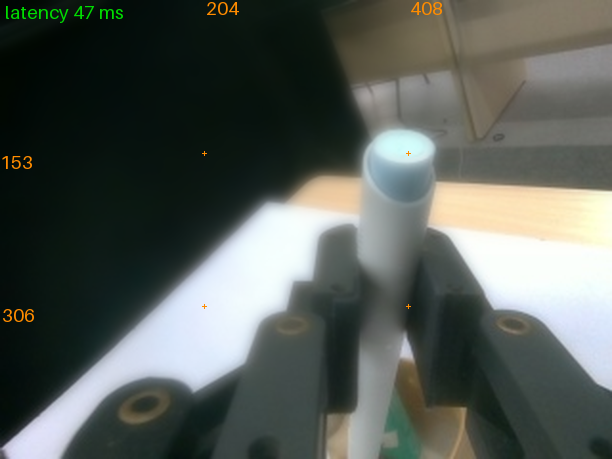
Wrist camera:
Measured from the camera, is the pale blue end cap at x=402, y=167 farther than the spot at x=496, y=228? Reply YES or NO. NO
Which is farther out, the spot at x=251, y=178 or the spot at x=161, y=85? the spot at x=251, y=178
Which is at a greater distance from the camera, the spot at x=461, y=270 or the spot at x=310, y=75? the spot at x=310, y=75
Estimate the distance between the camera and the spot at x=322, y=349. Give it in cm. 6.4 centimetres
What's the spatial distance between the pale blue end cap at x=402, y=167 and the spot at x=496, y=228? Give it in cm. 37.7 centimetres
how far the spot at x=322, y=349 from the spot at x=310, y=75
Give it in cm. 144.7 centimetres
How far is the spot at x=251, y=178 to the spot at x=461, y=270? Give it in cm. 138.9 centimetres
